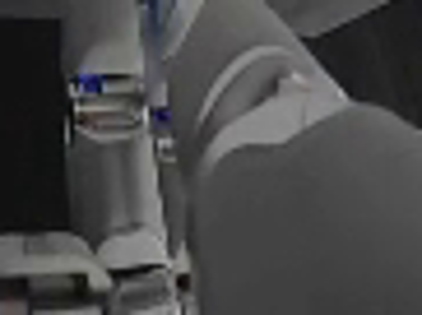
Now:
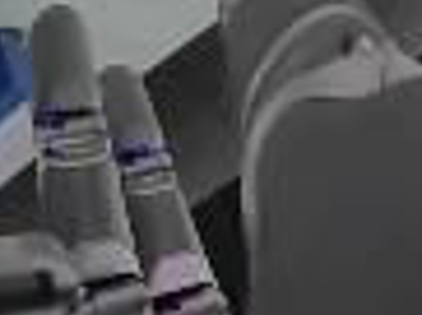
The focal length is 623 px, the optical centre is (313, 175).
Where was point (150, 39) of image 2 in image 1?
out of view
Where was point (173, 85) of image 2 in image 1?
out of view
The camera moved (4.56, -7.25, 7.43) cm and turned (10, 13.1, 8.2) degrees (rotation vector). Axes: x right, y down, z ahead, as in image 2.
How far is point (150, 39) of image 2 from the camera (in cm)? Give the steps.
Same point in image 1: out of view, so can't triangulate
Depth ≈ 26.0 cm
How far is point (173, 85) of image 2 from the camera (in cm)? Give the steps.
Same point in image 1: out of view, so can't triangulate
Depth ≈ 34.4 cm
